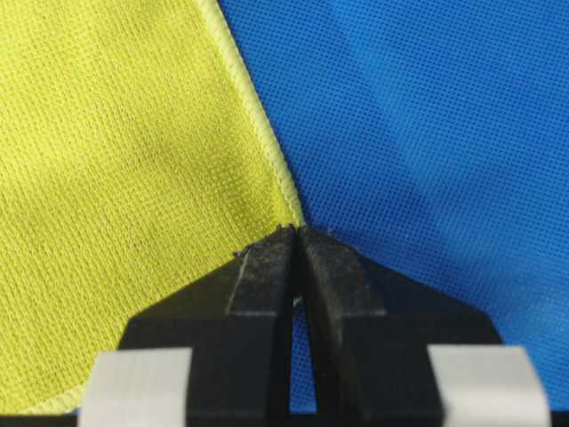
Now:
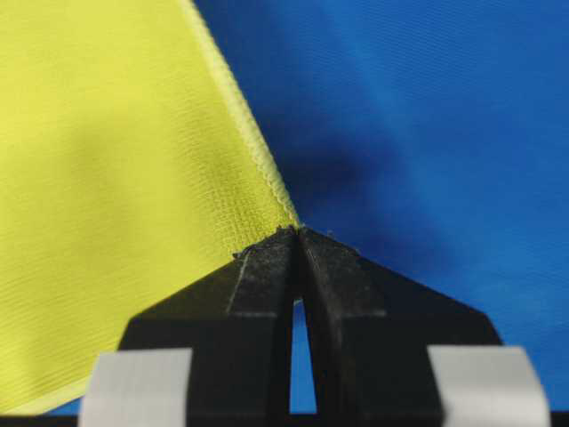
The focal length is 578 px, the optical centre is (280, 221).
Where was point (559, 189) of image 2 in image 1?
out of view
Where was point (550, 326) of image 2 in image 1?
out of view
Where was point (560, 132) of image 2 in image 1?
out of view
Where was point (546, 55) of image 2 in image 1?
out of view
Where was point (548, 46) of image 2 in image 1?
out of view
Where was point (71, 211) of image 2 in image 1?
out of view
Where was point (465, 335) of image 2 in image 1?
on the gripper
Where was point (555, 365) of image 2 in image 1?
out of view
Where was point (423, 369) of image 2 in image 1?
on the gripper
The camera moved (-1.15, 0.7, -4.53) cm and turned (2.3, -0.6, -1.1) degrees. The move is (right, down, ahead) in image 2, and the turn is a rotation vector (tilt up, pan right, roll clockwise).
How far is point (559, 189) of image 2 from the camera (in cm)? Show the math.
In image 1: out of view, so can't triangulate
Depth: about 22.9 cm
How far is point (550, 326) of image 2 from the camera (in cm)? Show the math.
In image 1: out of view, so can't triangulate
Depth: about 22.1 cm
